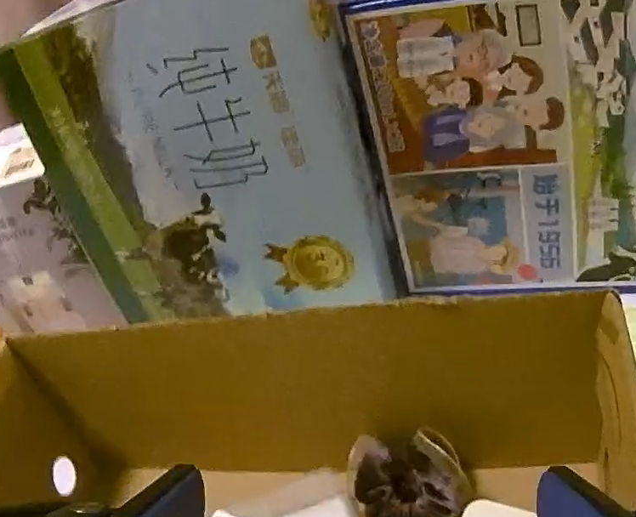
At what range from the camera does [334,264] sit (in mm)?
426

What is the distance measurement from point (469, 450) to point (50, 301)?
0.345 m

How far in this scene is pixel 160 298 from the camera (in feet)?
1.528

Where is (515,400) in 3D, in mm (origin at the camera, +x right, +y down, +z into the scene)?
(97, 69, 298)

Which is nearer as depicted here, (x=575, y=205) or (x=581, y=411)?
(x=581, y=411)

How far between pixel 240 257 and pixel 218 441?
0.127 metres

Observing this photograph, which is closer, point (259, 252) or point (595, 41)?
point (595, 41)

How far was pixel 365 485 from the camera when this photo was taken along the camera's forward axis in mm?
315

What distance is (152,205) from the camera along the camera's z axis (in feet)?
1.358

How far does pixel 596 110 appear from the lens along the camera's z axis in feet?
1.159

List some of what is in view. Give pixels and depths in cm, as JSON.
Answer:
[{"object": "dark scrunchie", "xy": [407, 487], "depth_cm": 30.8}]

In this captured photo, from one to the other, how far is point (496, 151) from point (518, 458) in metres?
0.190

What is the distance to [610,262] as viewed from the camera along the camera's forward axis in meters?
0.413

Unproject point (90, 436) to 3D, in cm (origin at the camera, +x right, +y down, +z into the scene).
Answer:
(-15.4, 11.5, 39.6)

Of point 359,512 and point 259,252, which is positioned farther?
point 259,252

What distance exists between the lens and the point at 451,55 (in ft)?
1.185

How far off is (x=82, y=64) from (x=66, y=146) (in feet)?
0.204

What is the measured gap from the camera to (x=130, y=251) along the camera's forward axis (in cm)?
44.0
